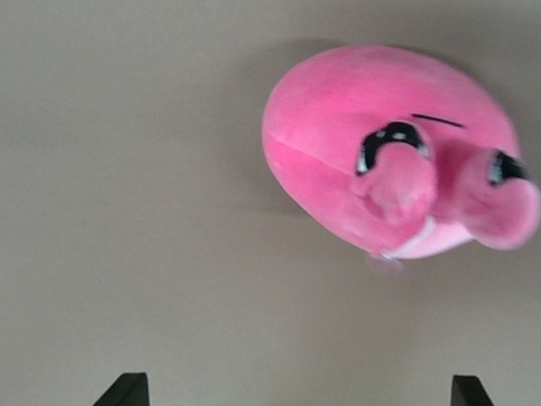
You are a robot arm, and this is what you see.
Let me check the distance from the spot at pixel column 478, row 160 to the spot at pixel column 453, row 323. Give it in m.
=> about 0.300 meters
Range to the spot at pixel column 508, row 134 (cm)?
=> about 32.7 centimeters
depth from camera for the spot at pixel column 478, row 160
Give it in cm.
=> about 28.1 centimeters
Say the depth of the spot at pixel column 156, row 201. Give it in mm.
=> about 489 millimeters
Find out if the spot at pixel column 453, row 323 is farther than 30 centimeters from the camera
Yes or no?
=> yes
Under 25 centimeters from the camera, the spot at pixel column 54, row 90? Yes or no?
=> no
